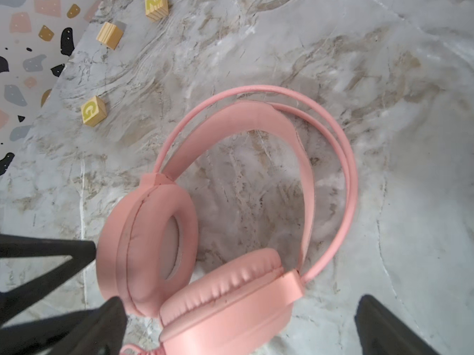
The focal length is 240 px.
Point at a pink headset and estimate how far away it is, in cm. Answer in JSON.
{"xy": [222, 315], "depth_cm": 13.9}
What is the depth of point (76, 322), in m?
0.131
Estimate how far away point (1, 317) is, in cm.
15.8
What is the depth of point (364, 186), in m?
0.210
